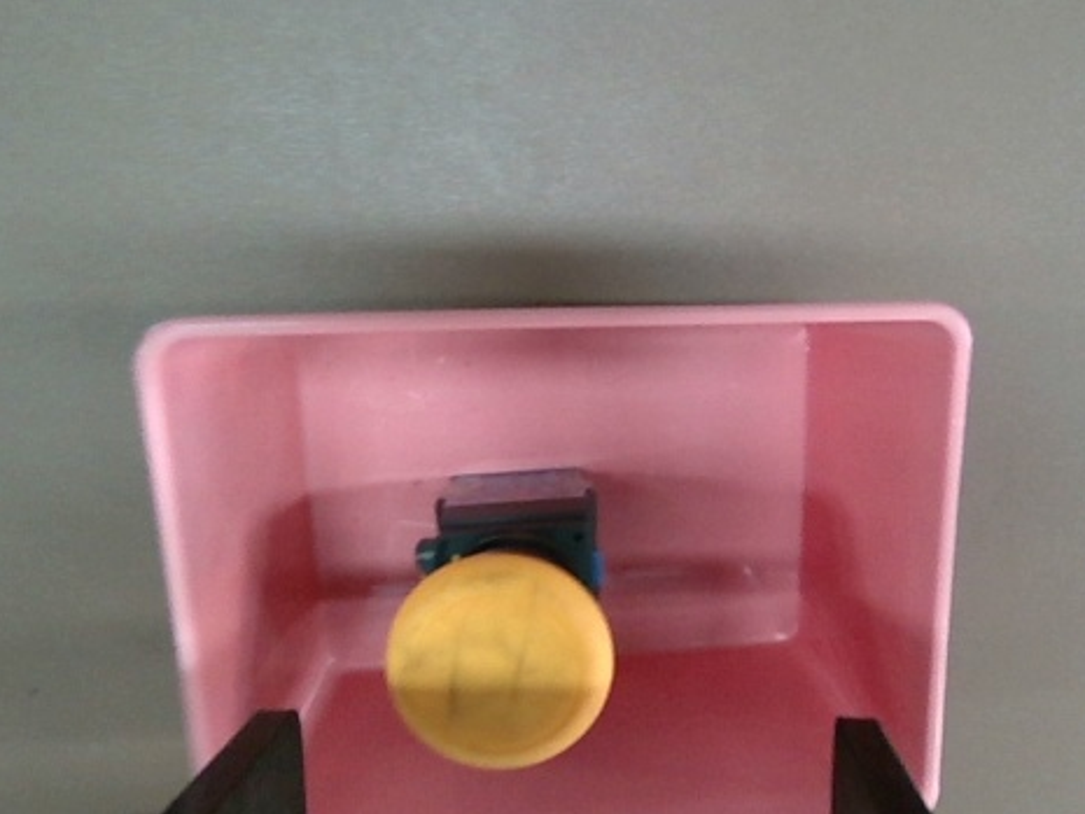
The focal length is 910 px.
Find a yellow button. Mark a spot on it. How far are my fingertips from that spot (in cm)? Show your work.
Where the fingertips would meet: pixel (576, 740), depth ≈ 16.4 cm
Yellow button: pixel (498, 647), depth ≈ 15.1 cm
Forward = object depth - fingertip depth = 15.1 - 16.4 = -1.3 cm
Right of the fingertips ≈ -1.2 cm
Down from the fingertips ≈ -2.0 cm
Straight-line distance = √(forward² + right² + down²) = √((-1.3)² + (-1.2)² + (-2.0)²) = 2.7 cm
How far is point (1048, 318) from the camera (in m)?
0.240
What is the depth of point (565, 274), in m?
0.220
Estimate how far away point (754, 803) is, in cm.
19.3
